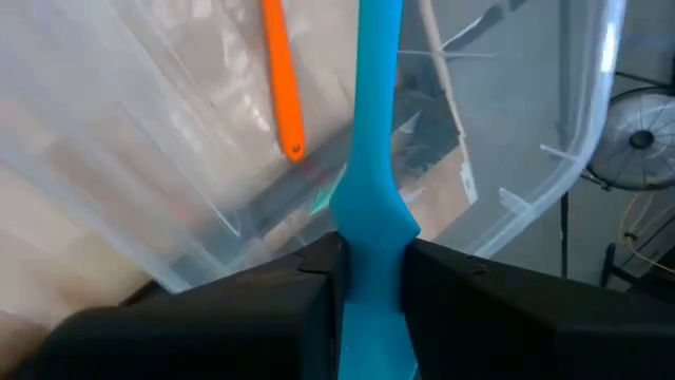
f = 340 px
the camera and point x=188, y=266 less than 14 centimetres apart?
no
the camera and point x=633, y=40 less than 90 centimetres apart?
no
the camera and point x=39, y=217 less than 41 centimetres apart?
yes
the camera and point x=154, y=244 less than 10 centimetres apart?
no
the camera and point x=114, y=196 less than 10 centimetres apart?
no
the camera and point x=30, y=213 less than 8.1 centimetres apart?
no
